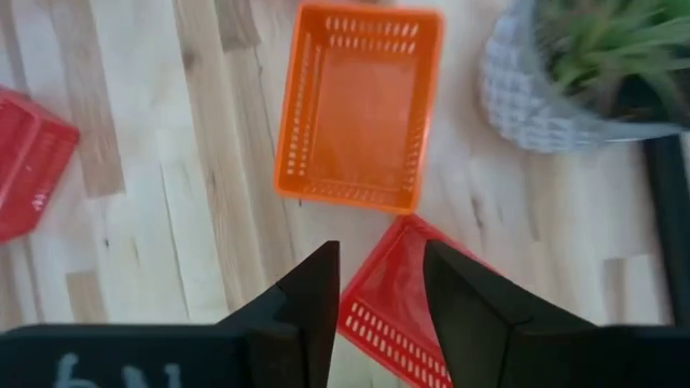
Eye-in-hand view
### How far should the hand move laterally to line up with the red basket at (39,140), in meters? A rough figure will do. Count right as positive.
-0.30

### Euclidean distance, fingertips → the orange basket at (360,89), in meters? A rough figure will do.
0.26

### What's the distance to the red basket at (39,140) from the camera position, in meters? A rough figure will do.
0.33

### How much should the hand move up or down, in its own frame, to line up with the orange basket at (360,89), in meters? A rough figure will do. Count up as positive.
0.03

